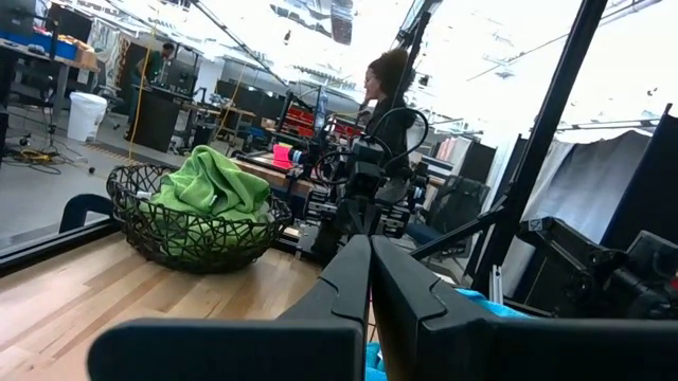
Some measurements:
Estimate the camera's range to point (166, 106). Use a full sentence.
Point (166, 106) sits 526 cm from the camera.

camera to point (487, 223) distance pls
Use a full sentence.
The estimated depth of point (487, 223) from the camera is 75 cm.

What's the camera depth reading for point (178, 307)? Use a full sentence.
The photo places point (178, 307) at a depth of 45 cm.

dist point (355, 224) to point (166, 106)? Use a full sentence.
The distance separating point (355, 224) and point (166, 106) is roughly 560 cm.

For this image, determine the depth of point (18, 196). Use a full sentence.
Point (18, 196) sits 249 cm from the camera.

